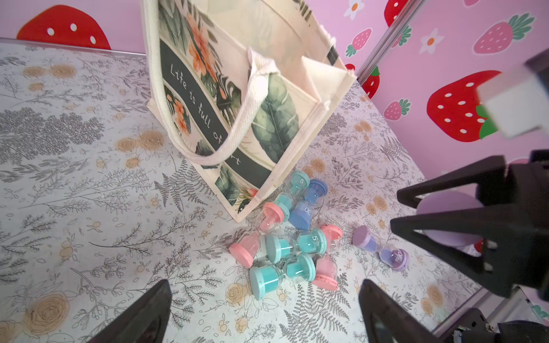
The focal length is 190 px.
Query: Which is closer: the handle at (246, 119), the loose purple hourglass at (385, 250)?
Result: handle
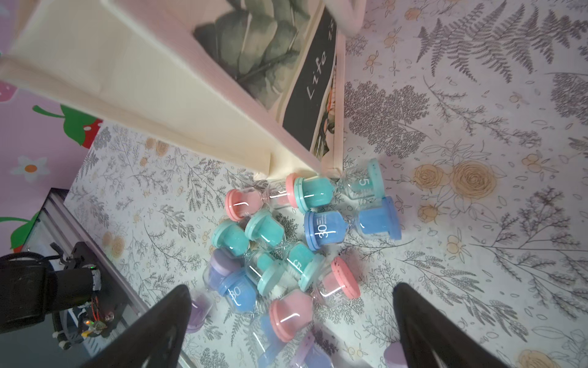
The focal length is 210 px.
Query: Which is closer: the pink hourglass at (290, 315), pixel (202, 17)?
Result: pixel (202, 17)
